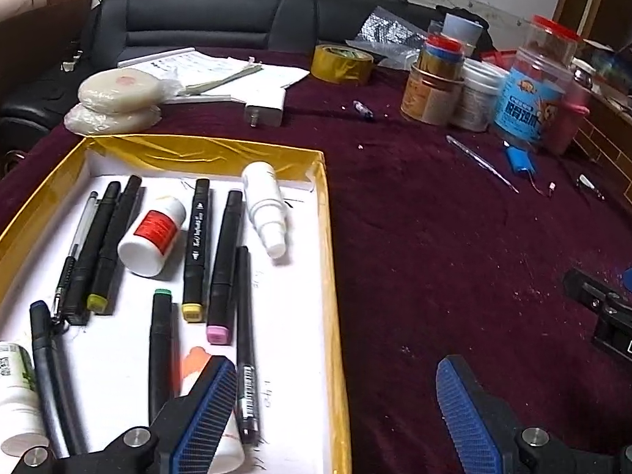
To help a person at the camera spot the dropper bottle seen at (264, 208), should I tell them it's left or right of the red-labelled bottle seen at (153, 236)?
right

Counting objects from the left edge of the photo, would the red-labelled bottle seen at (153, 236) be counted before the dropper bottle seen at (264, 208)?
yes

